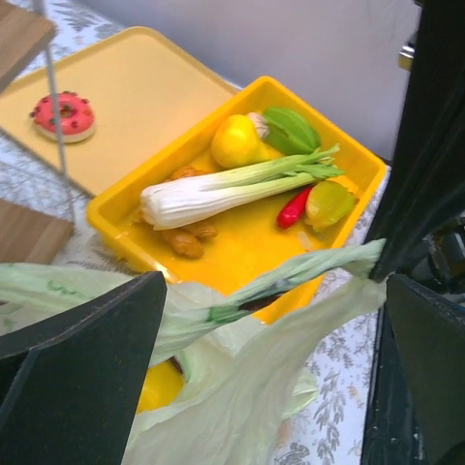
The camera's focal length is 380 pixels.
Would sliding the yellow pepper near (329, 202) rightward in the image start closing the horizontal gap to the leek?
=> no
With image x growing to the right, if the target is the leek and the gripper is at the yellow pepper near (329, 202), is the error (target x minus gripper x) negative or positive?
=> negative
